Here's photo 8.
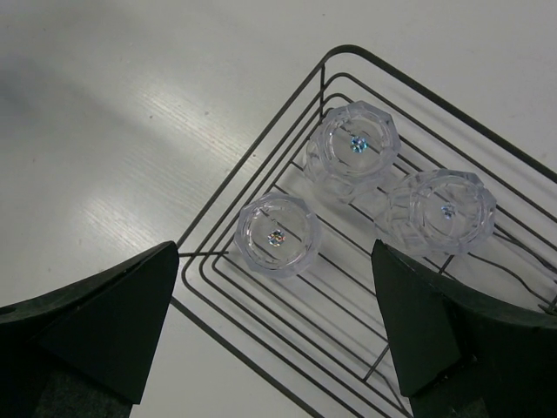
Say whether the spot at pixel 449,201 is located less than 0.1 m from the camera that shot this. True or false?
False.
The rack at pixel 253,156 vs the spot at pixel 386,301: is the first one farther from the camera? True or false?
True.
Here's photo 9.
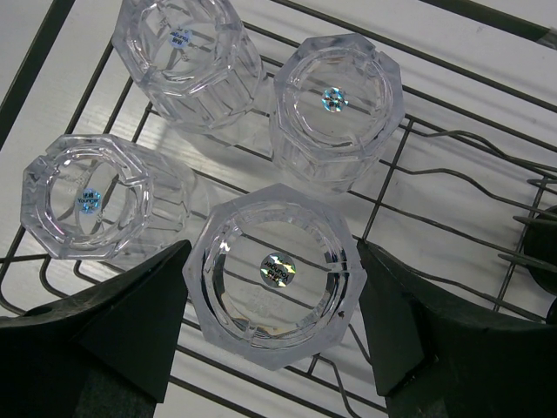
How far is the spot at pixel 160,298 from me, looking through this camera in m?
Depth: 0.111 m.
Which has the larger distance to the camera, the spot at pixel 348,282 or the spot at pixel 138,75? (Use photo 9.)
Farther: the spot at pixel 138,75
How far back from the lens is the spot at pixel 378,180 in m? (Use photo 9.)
The spot at pixel 378,180 sits about 0.278 m away.
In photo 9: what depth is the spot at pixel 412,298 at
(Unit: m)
Estimated at 0.085 m.
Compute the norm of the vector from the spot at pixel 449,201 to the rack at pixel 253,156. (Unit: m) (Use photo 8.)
approx 0.207 m
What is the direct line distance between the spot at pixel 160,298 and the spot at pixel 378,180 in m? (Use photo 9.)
About 0.210 m.
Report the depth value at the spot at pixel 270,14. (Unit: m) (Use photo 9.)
About 0.291 m.
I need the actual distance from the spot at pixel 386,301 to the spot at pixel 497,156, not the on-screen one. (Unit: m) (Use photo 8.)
Best guess: 0.330 m.
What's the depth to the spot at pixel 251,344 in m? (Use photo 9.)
0.119 m.
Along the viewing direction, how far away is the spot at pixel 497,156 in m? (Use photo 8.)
0.375 m, roughly.
